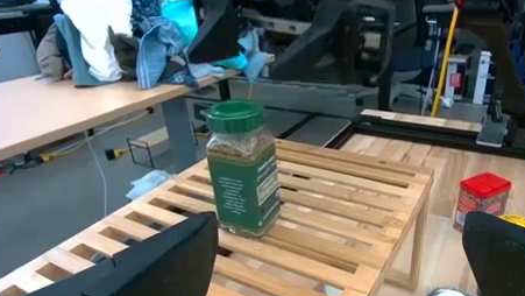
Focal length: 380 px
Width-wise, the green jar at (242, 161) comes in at 0.05 m.
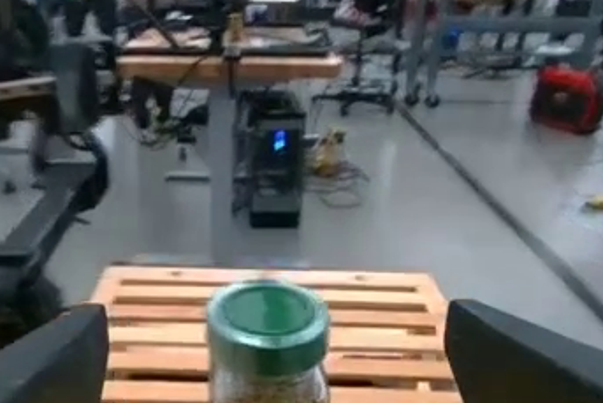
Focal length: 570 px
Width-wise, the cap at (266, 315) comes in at 0.04 m.
